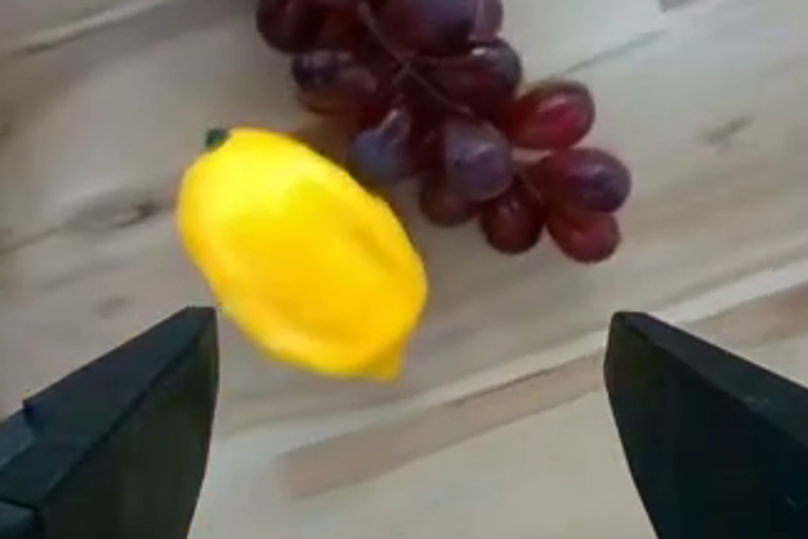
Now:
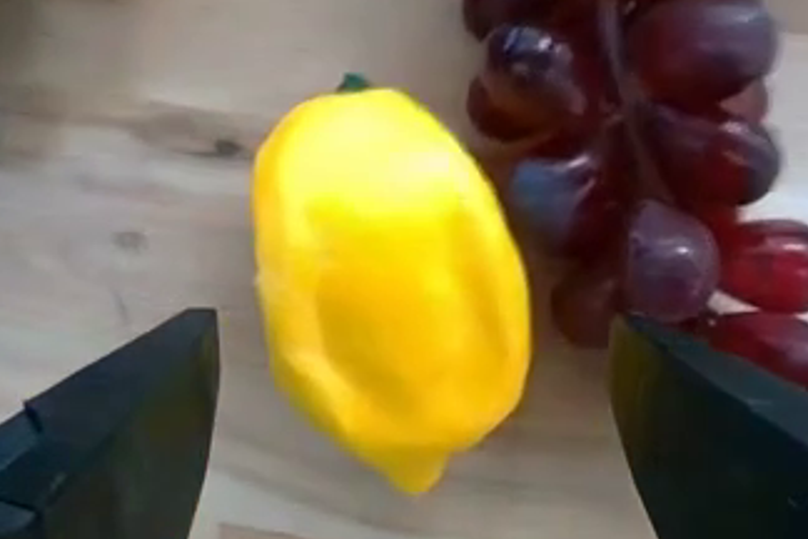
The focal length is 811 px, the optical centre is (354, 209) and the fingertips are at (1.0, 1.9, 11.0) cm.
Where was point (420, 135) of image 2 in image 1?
[276, 156]
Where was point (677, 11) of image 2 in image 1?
out of view
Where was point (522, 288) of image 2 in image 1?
[391, 220]
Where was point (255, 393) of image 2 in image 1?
[257, 370]
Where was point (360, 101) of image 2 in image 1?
[226, 150]
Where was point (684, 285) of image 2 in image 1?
[494, 169]
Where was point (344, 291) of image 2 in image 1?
[281, 286]
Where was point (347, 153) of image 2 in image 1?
[239, 196]
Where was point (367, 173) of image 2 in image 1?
[258, 203]
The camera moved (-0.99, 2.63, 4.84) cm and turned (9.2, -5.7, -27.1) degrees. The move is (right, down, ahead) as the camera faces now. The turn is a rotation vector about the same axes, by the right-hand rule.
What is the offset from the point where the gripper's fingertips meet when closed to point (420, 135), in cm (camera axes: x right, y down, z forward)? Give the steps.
Same point in image 1: (276, 156)
Lens distortion: small
With the camera's turn undone = (276, 156) rotated by (-9.2, 5.7, 27.1) degrees = (356, 271)
Disparity in y = 271 - 135 = 136 px
Pixels from centre = 271 - 209 = 62 px
Depth = (focal length * move down - pixels from centre * move ahead) / disparity = (811 * 2.63 - 62 * 4.84) / 136 = (2132.93 - 300.08) / 136 = 1832.85 / 136 = 13.5 cm
Right of the camera = (x - centre x) * depth / focal length = (420 - 354) * 13.5 / 811 = 1.1 cm
Down from the camera = (y - centre y) * depth / focal length = (135 - 209) * 13.5 / 811 = -1.2 cm
From the fingertips = (right, down, depth) - fingertips = (1.1, -1.2, 13.5) - (1.0, 1.9, 11.0) = (0.1, -3.1, 2.5) cm
Between the fingers? no
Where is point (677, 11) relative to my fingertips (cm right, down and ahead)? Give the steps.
Same point in image 1: out of view, so can't triangulate
Estimated depth ≈ 12.5 cm
Right of the camera = (x - centre x) * depth / focal length = (677 - 354) * 12.5 / 811 = 5.0 cm
Down from the camera = (y - centre y) * depth / focal length = (11 - 209) * 12.5 / 811 = -3.1 cm
From the fingertips = (right, down, depth) - fingertips = (5.0, -3.1, 12.5) - (1.0, 1.9, 11.0) = (4.0, -5.0, 1.5) cm
Between the fingers? no
